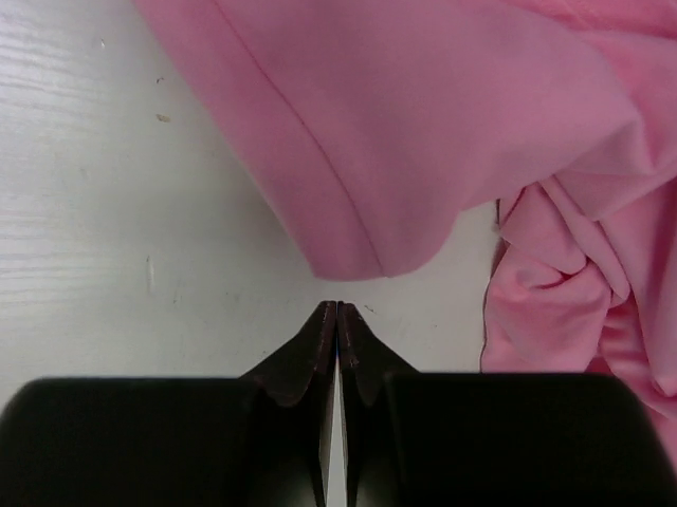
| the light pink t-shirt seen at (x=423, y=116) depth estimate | 4 in. |
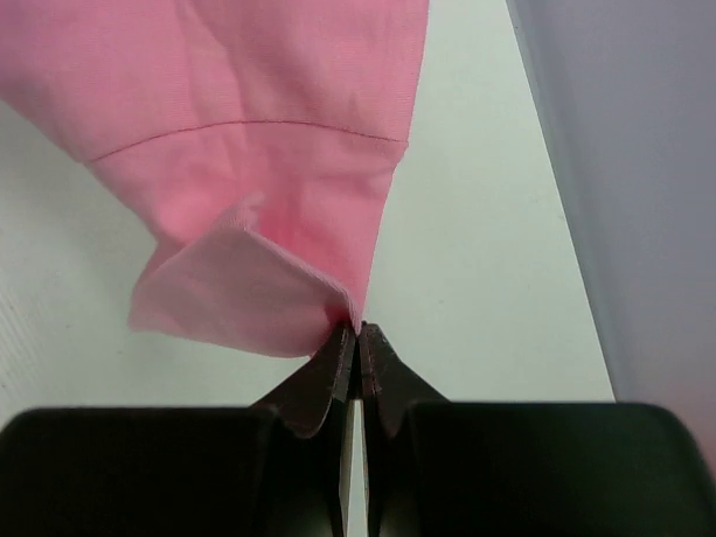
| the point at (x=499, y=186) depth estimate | 20 in. |
